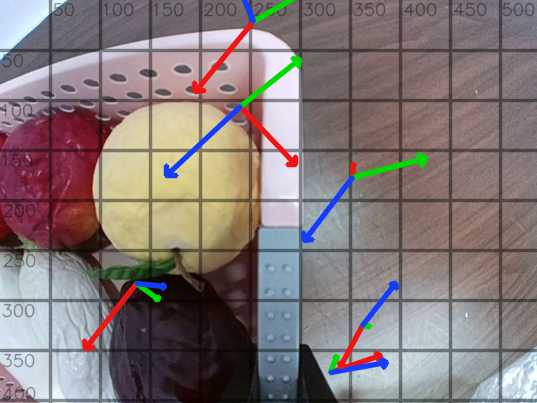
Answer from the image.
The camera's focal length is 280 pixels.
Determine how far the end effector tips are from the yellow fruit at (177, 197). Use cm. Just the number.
6.6

